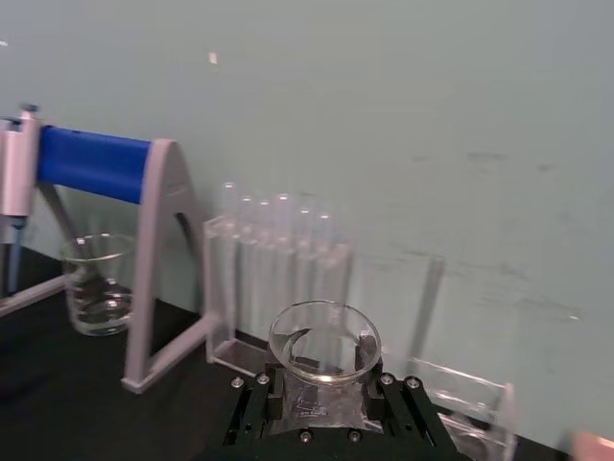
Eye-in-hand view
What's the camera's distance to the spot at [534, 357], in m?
Roughly 0.368m from the viewpoint.
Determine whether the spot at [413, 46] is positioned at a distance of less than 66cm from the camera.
Yes.
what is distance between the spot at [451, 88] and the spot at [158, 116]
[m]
Around 0.362m.
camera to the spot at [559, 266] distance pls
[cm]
33.4cm or so.
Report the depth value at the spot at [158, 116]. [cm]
The depth is 49.6cm.
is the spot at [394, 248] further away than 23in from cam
No.
